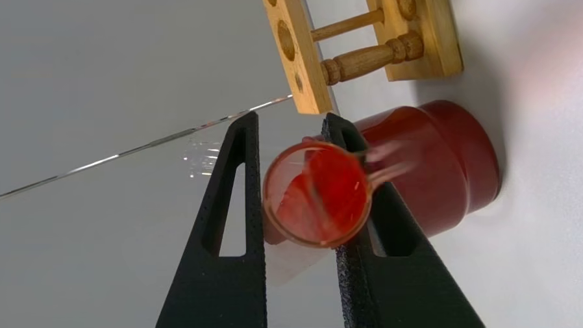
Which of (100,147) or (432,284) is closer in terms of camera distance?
(432,284)

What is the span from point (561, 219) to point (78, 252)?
40.5cm

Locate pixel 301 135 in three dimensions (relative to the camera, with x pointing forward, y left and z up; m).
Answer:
(0.447, -0.010, 0.031)

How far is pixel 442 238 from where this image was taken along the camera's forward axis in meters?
0.340

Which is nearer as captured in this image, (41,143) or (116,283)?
(41,143)

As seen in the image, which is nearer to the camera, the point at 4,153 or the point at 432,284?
the point at 432,284

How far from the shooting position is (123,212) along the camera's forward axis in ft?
1.369

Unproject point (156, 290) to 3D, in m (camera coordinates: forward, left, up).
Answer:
(0.440, 0.143, -0.134)

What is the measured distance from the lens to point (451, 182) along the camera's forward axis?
0.231 meters

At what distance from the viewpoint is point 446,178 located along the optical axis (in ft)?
0.756

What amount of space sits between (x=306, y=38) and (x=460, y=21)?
0.084 metres

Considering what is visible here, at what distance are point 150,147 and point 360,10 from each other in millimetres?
238

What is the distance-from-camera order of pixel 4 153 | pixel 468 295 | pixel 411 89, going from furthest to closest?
1. pixel 4 153
2. pixel 468 295
3. pixel 411 89

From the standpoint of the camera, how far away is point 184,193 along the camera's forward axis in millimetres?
429

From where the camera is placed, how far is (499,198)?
251 millimetres

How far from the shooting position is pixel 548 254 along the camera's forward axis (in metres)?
0.232

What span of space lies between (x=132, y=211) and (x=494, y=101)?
1.117 feet

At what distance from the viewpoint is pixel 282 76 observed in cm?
43.2

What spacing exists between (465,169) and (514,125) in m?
0.033

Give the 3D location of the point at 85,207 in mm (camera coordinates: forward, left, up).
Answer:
(407, 207, -44)

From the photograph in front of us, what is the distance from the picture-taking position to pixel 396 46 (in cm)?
23.6

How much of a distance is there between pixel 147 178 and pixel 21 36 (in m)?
0.178

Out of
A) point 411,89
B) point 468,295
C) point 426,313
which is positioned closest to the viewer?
point 426,313
